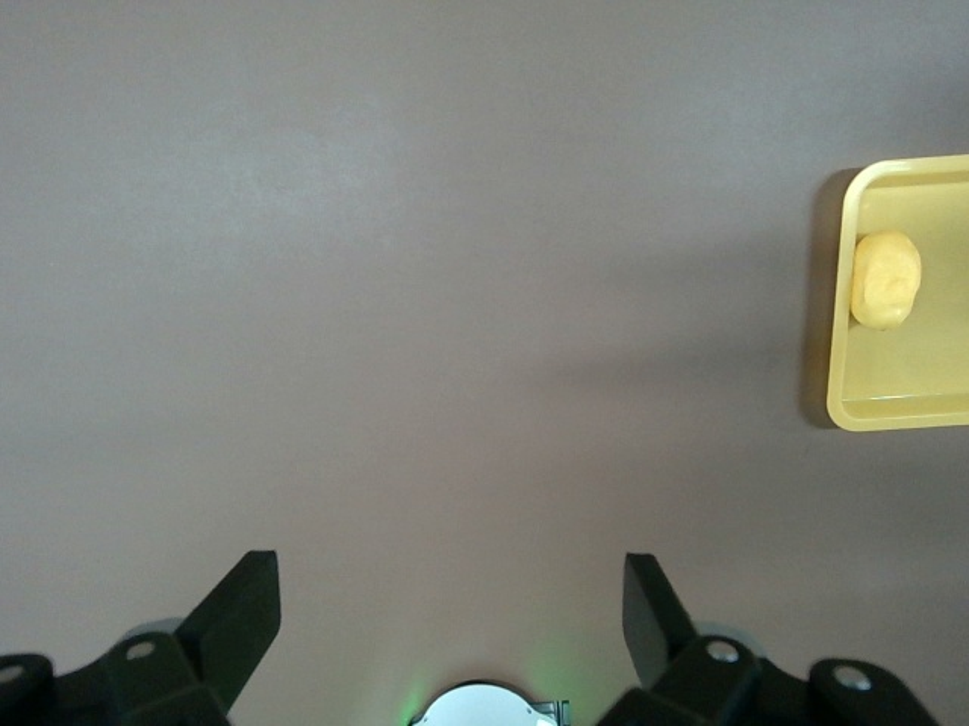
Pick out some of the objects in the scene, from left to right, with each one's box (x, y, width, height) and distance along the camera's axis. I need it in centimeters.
- yellow tray: [827, 154, 142, 277]; 59.2 cm
- yellow potato: [851, 231, 71, 99]; 53.9 cm

